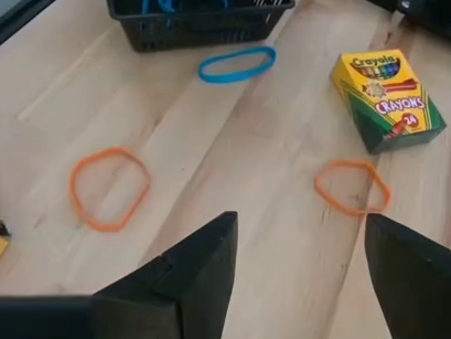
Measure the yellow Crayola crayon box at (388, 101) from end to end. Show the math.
Real span ≈ 10.0 cm
Opposite edges: (364, 53), (410, 144)
Span in the image = √((410 - 364)² + (144 - 53)²) = 102 px
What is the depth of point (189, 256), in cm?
7.4
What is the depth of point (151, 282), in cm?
6.3
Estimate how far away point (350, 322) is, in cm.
25.4
